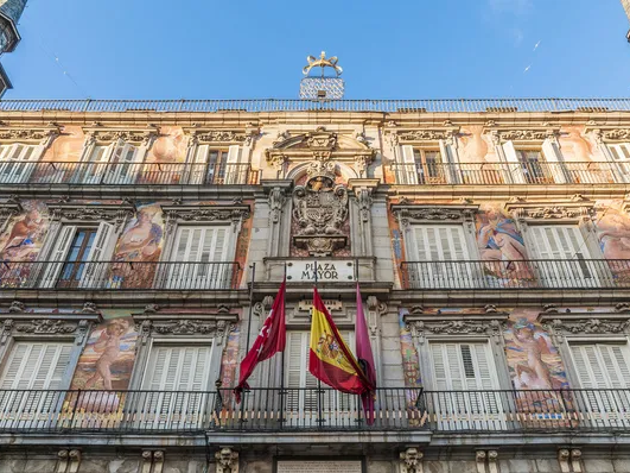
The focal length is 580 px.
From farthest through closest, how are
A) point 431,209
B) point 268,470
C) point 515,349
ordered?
point 431,209, point 515,349, point 268,470

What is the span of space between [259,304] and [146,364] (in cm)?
294

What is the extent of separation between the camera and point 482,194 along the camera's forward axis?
1686 centimetres

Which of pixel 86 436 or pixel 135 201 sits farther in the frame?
pixel 135 201

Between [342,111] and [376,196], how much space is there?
13.2ft

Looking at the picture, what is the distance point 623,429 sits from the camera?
11269mm

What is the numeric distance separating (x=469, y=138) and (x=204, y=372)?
1139cm

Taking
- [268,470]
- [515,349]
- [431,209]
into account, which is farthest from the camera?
[431,209]

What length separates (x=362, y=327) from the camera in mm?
12399

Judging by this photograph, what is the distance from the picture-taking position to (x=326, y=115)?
1917 centimetres

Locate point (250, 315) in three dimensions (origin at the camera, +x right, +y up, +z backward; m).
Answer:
(-1.55, -1.91, -13.98)

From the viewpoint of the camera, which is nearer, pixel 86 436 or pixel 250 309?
pixel 86 436

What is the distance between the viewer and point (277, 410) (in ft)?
39.6

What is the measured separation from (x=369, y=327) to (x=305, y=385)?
207 centimetres

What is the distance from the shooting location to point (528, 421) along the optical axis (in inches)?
468

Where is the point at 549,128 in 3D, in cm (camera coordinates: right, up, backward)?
(773, 353, -1893)

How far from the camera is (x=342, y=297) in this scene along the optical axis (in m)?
14.2

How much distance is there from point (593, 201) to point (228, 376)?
11491 mm

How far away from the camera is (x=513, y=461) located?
1122 cm

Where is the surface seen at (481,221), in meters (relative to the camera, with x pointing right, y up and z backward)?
(4.71, 0.42, -16.34)

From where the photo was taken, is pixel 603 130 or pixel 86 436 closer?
pixel 86 436

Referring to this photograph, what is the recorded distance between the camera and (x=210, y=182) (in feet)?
58.5

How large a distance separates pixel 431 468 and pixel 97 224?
35.9ft
